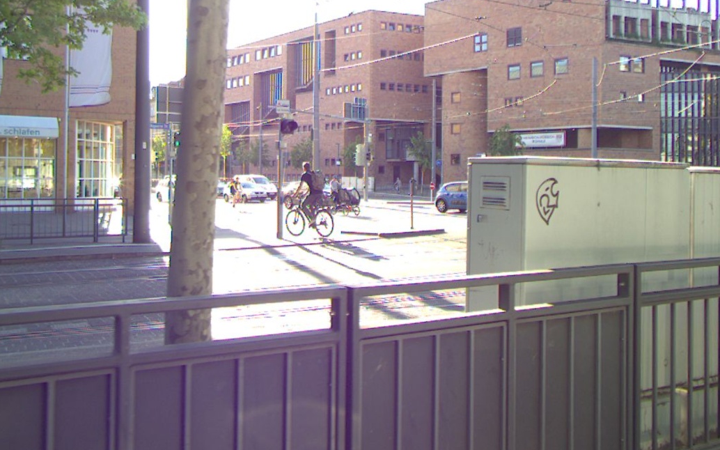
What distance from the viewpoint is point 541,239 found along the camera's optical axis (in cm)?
316

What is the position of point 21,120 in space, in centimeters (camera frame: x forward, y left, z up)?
(2529, 1323, 388)

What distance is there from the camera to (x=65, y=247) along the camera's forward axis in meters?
12.2

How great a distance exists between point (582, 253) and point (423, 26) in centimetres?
7941

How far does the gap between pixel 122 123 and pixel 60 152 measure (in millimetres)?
6081

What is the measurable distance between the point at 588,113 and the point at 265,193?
28.5 meters

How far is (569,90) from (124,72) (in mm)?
50168

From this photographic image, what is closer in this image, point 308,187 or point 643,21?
point 308,187

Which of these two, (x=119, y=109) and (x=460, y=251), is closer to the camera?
(x=460, y=251)

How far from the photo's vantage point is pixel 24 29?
38.7 feet

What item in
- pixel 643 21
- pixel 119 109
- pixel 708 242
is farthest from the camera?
pixel 643 21

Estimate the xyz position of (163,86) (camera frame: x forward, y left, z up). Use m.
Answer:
(2.24, 0.66, 0.45)

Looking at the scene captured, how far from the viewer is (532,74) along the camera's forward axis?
230ft

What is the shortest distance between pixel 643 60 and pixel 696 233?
7142 cm

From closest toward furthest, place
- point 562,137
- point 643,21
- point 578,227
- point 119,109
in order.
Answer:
1. point 578,227
2. point 119,109
3. point 643,21
4. point 562,137

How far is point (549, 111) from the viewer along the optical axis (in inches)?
2720

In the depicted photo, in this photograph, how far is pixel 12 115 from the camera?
2517 cm

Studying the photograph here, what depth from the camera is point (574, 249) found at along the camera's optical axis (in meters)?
3.28

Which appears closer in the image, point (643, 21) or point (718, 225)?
point (718, 225)

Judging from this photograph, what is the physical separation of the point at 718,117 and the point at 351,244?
220 ft

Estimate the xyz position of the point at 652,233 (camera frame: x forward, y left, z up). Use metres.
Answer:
(3.55, -1.41, -0.03)

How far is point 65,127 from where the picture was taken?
26.6 metres

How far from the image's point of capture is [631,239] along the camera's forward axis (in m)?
3.49
